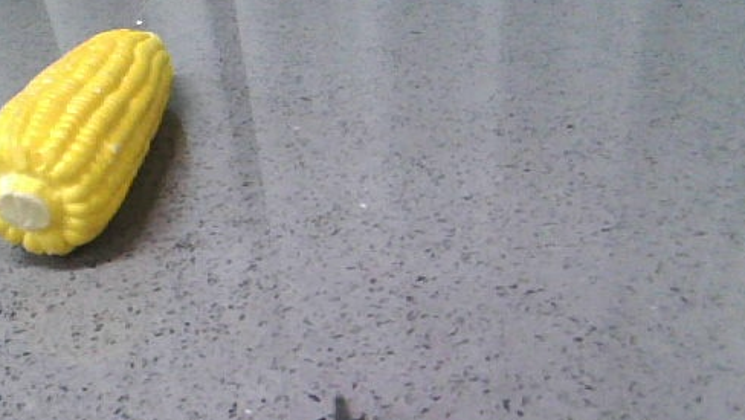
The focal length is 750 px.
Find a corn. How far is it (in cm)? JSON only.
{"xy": [48, 173], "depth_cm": 24.0}
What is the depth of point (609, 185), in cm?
27.3
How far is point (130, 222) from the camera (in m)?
0.284
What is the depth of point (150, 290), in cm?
24.4
